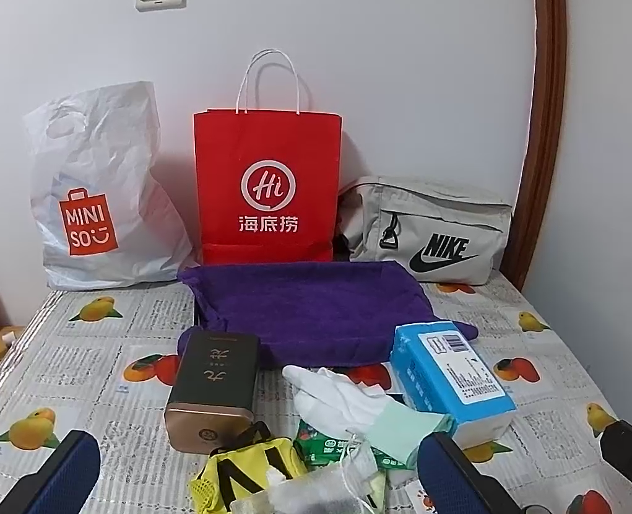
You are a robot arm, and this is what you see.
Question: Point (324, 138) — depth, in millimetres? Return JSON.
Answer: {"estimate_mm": 580}

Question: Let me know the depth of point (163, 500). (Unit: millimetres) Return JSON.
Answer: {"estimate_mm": 259}

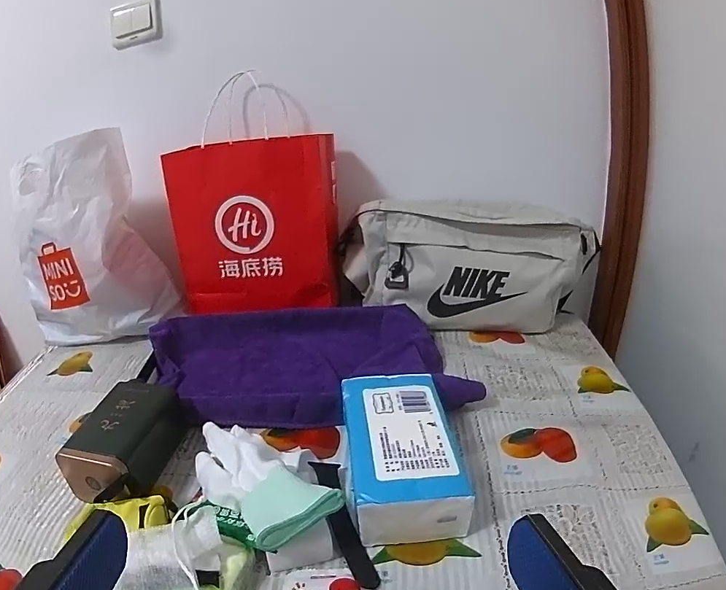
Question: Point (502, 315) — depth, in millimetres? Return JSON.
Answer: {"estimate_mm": 625}

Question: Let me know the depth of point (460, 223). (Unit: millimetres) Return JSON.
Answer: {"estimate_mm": 620}

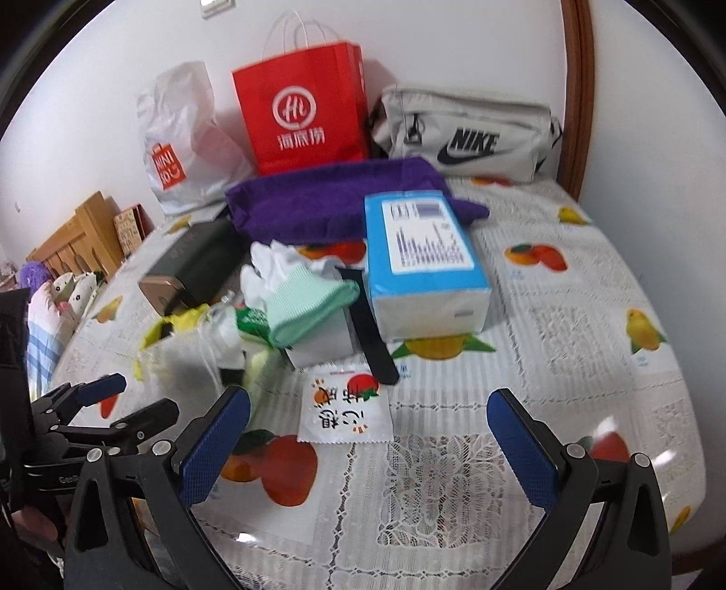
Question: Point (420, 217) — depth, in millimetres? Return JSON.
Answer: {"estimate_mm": 250}

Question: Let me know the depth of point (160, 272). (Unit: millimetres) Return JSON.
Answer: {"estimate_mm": 239}

